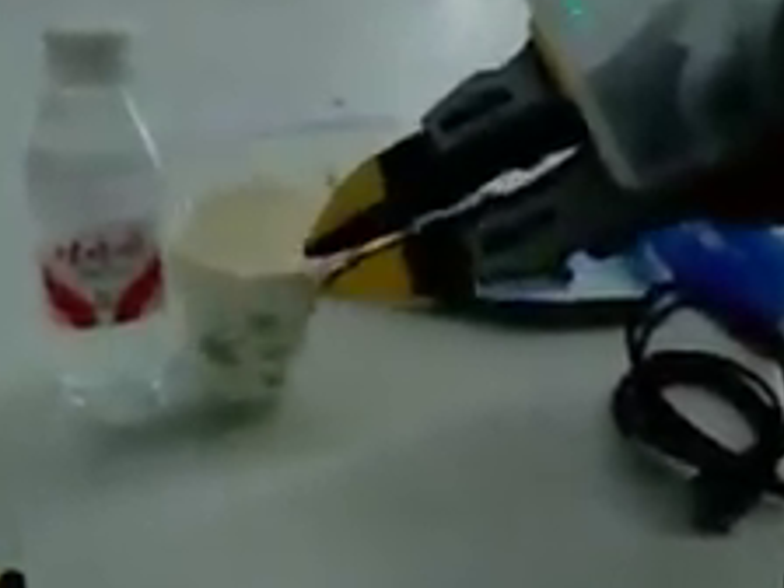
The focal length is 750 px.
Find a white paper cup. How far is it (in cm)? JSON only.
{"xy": [239, 271], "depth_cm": 30.2}
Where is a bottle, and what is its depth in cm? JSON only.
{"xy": [92, 162], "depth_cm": 24.7}
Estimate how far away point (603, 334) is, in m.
0.424
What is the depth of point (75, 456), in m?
0.296
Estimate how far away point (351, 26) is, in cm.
78.5
